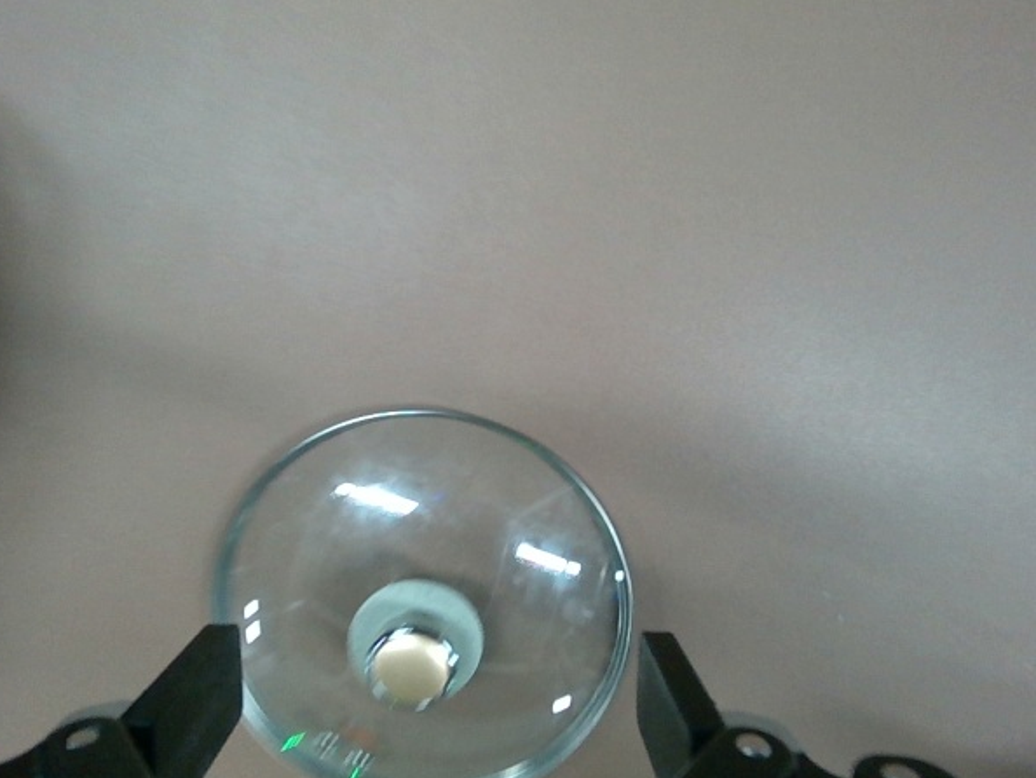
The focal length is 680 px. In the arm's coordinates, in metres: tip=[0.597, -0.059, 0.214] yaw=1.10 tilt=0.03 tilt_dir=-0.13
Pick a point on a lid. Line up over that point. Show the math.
Lid: pixel (478, 510)
Spot straight below the gripper: (461, 478)
Offset right in the picture ~ 0.009 m
Offset up in the picture ~ -0.019 m
Picture right, in the arm's axes = (cos(yaw), sin(yaw)) = (cos(1.10), sin(1.10)) = (0.454, 0.891)
Picture up, in the arm's axes = (-sin(yaw), cos(yaw)) = (-0.891, 0.454)
Move = offset right * picture right + offset up * picture up = 0.009 * (0.454, 0.891) + (-0.019) * (-0.891, 0.454) = (0.021, -0.001) m
New position = tip + move = (0.597, -0.059) + (0.021, -0.001) = (0.618, -0.060) m
Distance to move = sqrt(0.021**2 + (-0.001)**2) = 0.021 m
Lined up to begin with (within 0.02 m)? 0.021 >= 0.02, so no
